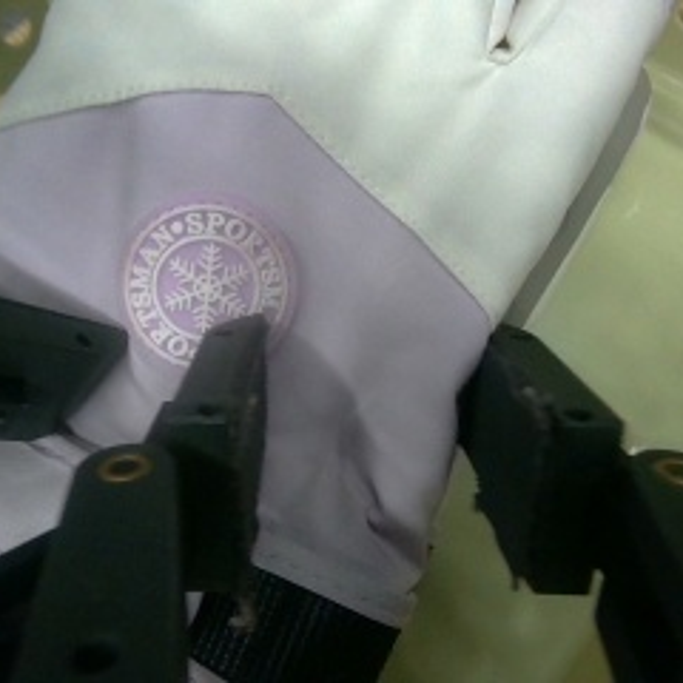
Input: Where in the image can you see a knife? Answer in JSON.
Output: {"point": null}
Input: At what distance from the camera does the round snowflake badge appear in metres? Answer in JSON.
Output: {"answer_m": 0.09}
